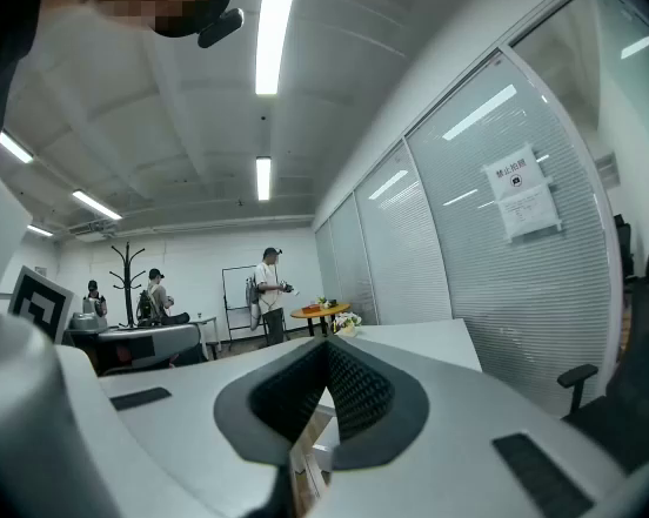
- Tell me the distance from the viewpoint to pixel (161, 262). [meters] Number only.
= 3.89
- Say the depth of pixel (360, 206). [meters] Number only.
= 2.41
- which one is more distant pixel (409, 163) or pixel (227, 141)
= pixel (227, 141)
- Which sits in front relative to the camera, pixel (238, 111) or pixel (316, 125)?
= pixel (238, 111)
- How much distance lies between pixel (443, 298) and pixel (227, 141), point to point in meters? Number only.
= 4.10
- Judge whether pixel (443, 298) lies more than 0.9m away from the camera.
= Yes.
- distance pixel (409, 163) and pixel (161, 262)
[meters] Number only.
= 5.89
